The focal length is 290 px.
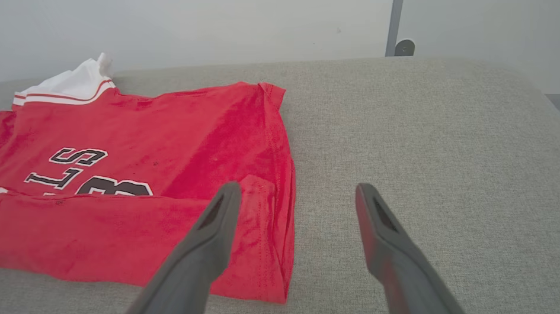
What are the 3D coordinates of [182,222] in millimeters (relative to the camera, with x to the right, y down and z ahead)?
(-81, 55, 248)

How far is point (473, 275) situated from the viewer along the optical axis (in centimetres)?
21.1

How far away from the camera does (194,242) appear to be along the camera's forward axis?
79 mm

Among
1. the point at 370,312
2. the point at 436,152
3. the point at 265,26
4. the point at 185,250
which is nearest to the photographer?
the point at 185,250

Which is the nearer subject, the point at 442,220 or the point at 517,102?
the point at 442,220

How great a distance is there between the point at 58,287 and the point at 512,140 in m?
0.46

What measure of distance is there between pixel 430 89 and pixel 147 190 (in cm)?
34.9

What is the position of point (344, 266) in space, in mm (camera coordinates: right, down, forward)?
(51, 87, 225)

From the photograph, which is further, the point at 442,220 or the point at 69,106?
the point at 69,106

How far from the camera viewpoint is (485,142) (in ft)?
0.97

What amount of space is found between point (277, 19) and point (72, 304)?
565 millimetres

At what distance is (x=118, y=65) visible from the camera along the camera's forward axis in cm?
71.0

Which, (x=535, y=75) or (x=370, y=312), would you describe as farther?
(x=535, y=75)

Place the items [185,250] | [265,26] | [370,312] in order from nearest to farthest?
[185,250] → [370,312] → [265,26]

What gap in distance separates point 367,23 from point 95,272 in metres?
0.60

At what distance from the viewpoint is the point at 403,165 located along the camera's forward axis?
0.28 m

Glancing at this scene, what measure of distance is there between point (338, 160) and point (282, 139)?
0.204 ft

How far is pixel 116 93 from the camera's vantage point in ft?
1.28

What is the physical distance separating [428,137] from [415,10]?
0.45m

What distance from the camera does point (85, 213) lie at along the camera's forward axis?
265 millimetres

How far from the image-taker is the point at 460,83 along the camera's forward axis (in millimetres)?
369

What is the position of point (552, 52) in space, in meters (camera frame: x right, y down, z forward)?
(0.643, -0.249, 0.642)

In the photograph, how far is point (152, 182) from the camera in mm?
295
